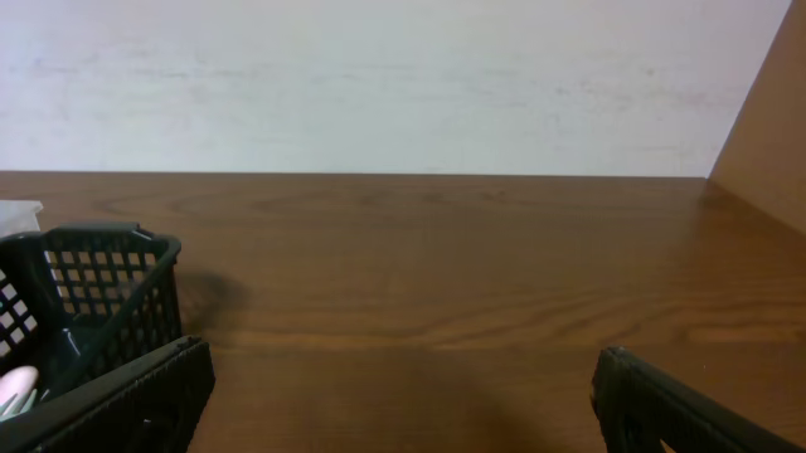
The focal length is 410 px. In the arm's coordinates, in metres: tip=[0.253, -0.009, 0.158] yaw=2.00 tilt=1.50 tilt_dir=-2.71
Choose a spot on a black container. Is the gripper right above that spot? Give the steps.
Black container: at (90, 302)
Where the gripper would land: below the picture
Gap right in the picture ≈ -0.243 m
Gap up in the picture ≈ 0.180 m
Picture right, in the arm's axes = (cos(yaw), sin(yaw)) = (cos(2.00), sin(2.00)) = (-0.416, 0.909)
Picture up, in the arm's axes = (-sin(yaw), cos(yaw)) = (-0.909, -0.416)
Move = gap right × picture right + gap up × picture up = -0.243 × (-0.416, 0.909) + 0.180 × (-0.909, -0.416) = (-0.063, -0.296) m
Target = tip + move = (0.253, -0.009) + (-0.063, -0.296) = (0.190, -0.305) m
Distance to move = √((-0.063)² + (-0.296)²) = 0.303 m
Lined up (within 0.02 m)? 0.303 ≥ 0.02, so no
